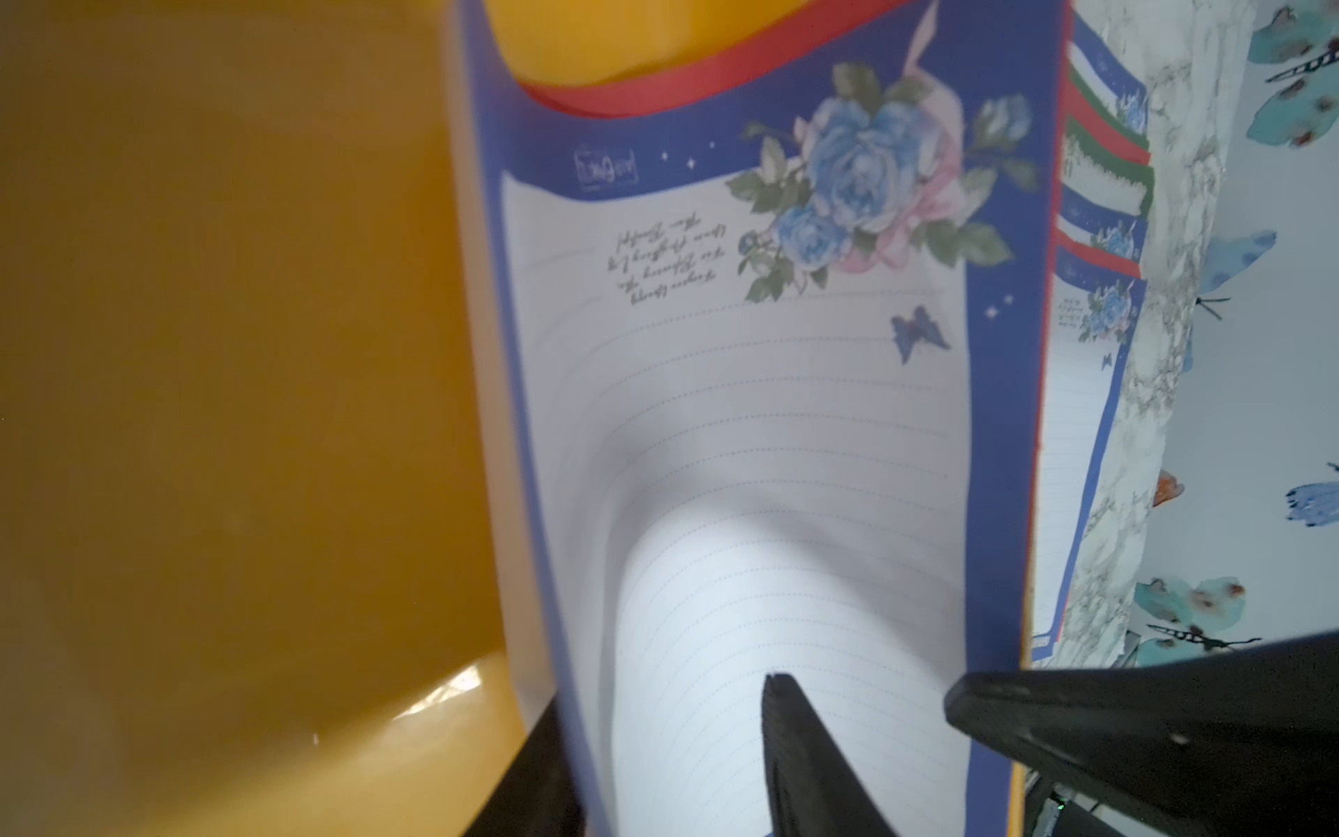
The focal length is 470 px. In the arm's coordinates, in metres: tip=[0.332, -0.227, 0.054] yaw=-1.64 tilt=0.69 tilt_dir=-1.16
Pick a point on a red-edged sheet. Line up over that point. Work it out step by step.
Red-edged sheet: at (652, 95)
Going straight down, the gripper lands at: (619, 634)
Offset right in the image ≈ 0.013 m
Offset up in the image ≈ 0.115 m
Image right, in the arm's axes = (cos(yaw), sin(yaw)) = (cos(-1.64), sin(-1.64)) = (-0.069, -0.998)
Image up, in the arm's axes = (-sin(yaw), cos(yaw)) = (0.998, -0.069)
Move = offset right × image right + offset up × image up = 0.013 × (-0.069, -0.998) + 0.115 × (0.998, -0.069) = (0.114, -0.021) m
Goal = tip + move = (0.332, -0.227) + (0.114, -0.021) = (0.446, -0.248) m
Distance to move = √(0.114² + (-0.021)²) = 0.116 m
Already lined up (within 0.02 m)? 0.116 ≥ 0.02, so no
